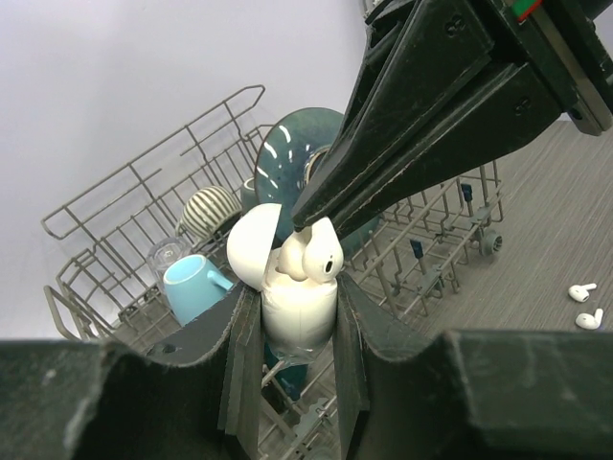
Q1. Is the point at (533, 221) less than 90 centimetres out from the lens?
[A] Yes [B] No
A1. A

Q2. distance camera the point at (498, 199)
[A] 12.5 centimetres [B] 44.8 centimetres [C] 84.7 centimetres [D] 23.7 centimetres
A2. B

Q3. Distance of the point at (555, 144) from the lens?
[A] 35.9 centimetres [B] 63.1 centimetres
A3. B

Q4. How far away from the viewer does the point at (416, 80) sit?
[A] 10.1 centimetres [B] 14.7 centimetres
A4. A

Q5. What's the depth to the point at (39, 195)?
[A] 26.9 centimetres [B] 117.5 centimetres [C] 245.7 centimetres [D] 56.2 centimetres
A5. D

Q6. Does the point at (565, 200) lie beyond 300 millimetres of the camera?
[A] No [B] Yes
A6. B

